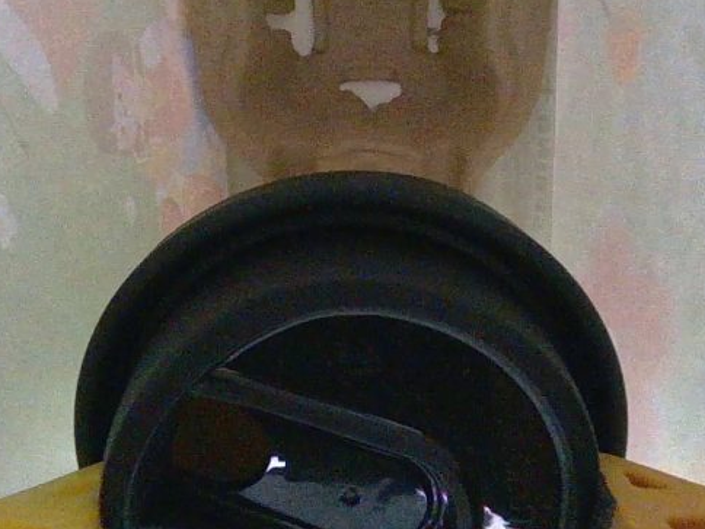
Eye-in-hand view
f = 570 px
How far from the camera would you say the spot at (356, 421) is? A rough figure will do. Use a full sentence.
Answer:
Looking through the camera, the spot at (356, 421) is about 8cm away.
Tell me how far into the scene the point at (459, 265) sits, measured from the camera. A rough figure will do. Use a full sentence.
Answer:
The z-distance from the camera to the point at (459, 265) is 9cm.
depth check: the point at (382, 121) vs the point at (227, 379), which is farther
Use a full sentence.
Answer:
Checking the point at (382, 121) against the point at (227, 379), the farther from the camera turns out to be the point at (382, 121).
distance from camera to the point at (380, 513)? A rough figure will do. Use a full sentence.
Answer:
The point at (380, 513) has a depth from the camera of 8cm.
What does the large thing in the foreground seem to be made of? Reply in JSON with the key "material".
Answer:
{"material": "plastic"}
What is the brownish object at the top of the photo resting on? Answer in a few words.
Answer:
a pale, patterned surface
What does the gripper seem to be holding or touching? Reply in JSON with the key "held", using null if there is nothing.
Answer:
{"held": "round black lidded object"}
